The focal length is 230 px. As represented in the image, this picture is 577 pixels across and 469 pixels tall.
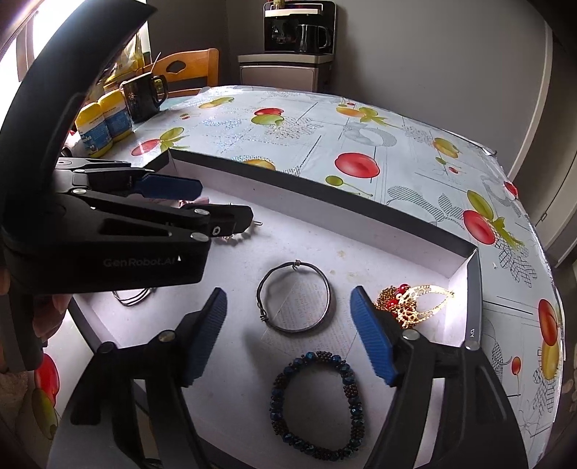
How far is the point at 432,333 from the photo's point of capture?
0.389 ft

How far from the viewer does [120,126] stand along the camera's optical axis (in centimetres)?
32.4

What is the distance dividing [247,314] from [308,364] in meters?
0.048

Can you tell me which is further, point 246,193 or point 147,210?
point 246,193

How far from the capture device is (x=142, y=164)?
26.4 cm

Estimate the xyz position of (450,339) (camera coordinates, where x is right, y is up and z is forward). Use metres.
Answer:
(0.106, -0.068, 0.106)

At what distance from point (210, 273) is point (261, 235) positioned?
48mm

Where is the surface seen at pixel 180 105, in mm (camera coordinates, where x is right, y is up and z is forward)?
(-267, 322, 446)

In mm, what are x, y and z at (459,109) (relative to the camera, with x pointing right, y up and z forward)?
(945, 693, 825)

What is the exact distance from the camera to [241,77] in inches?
34.70

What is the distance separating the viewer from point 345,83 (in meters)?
1.034

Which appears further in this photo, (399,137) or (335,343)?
(399,137)

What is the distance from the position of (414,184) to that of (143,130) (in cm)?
48.8

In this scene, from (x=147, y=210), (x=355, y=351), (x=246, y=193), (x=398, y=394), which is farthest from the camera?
(x=246, y=193)

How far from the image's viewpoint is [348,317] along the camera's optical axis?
0.130 meters

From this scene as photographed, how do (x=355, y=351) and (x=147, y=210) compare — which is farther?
(x=355, y=351)

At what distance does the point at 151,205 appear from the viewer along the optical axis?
8.5 cm

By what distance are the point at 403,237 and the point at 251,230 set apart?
4.57 inches

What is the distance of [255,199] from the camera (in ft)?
0.628

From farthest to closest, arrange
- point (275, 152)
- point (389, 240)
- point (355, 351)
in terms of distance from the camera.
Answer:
point (275, 152), point (389, 240), point (355, 351)

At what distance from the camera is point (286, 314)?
0.132m

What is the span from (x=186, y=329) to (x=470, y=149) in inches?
21.57

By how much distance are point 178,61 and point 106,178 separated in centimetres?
76.8
